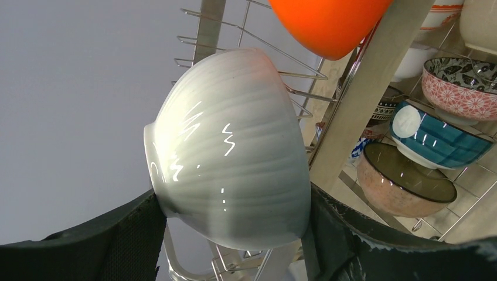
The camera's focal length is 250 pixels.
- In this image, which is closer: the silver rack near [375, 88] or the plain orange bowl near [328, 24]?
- The plain orange bowl.
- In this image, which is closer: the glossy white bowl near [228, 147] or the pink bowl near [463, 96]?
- The glossy white bowl.
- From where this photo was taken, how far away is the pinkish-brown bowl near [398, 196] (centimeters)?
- 31.7cm.
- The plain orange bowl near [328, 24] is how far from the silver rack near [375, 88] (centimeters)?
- 5.2cm.
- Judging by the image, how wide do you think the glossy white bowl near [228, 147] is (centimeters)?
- 6.8cm.
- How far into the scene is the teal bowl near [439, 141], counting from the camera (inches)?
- 11.3in.
